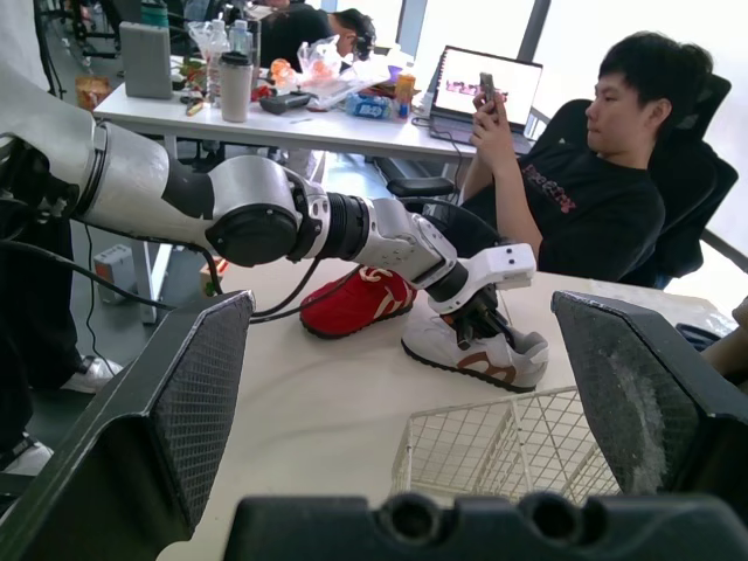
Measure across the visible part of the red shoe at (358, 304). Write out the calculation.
Real size ≈ 5.9 cm
Edges: (348, 279), (366, 325)
Size in the image = √((366 - 348)² + (325 - 279)²) = 49 px
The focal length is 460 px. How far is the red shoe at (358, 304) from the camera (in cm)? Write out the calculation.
Depth = focal length × real size / size in the image = 460 × 5.9 / 49 = 55.4 cm
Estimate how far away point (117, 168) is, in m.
0.288
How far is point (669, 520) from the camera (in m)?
0.045
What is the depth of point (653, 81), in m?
0.887
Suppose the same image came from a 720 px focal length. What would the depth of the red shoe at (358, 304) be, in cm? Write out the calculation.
Depth = focal length × real size / size in the image = 720 × 5.9 / 49 = 86.7 cm
